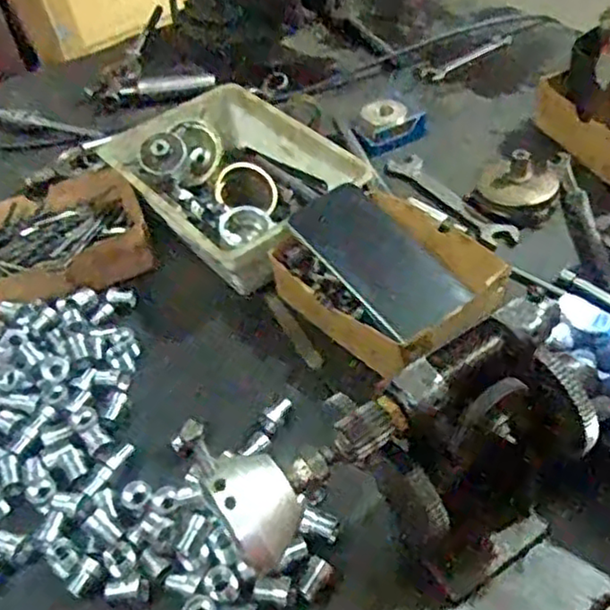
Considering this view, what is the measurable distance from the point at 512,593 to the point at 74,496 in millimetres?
299

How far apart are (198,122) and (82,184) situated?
0.137 metres

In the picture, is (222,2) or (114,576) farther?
(222,2)

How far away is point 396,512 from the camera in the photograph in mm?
436

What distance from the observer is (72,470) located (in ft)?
1.636

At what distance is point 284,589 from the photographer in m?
0.419

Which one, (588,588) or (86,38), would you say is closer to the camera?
(588,588)

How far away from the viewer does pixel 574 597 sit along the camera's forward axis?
41.5 centimetres

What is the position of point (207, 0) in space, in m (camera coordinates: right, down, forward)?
(-0.147, -0.458, 1.024)

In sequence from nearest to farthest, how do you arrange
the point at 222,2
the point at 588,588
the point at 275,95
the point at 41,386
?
the point at 588,588, the point at 41,386, the point at 275,95, the point at 222,2

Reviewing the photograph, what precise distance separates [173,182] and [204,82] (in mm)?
229

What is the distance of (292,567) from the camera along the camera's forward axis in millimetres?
429

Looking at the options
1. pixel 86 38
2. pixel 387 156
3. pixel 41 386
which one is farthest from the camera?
pixel 86 38

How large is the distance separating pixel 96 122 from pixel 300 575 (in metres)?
0.656

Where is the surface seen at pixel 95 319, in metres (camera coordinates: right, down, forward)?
(-0.185, 0.013, 0.604)

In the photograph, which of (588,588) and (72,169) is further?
(72,169)

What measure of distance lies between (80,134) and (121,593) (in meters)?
0.595

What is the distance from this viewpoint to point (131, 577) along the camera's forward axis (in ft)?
1.438

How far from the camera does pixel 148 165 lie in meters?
0.695

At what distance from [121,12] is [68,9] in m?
0.145

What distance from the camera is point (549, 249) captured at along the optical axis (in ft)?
2.034

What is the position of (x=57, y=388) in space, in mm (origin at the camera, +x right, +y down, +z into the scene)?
(-200, 68, 553)

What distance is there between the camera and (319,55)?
96.9cm
